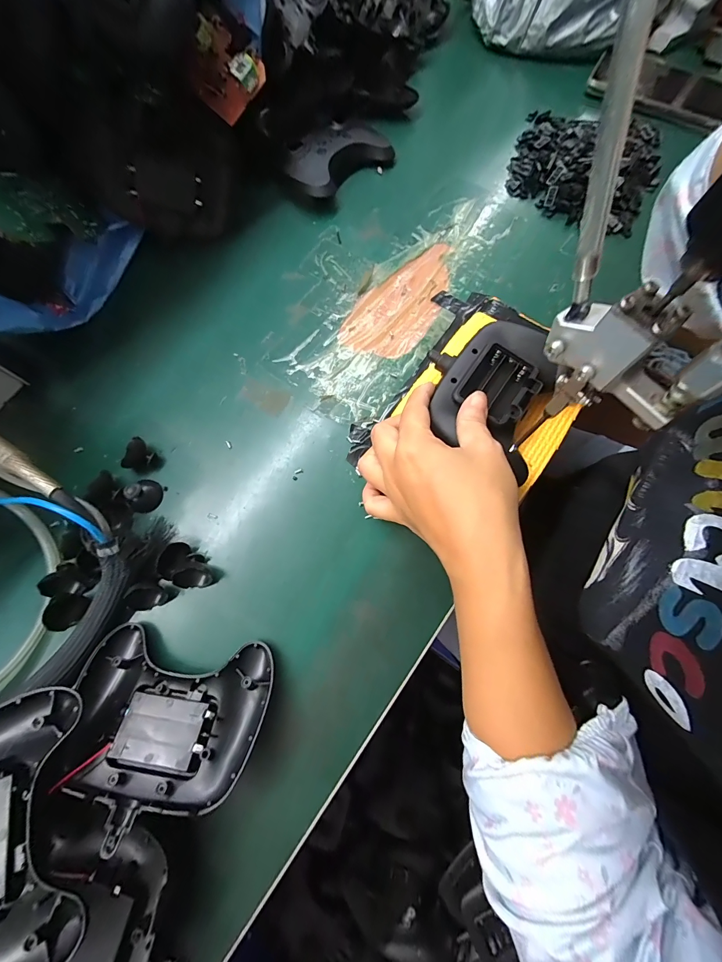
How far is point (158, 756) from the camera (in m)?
0.212
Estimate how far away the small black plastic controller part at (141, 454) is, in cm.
28.7
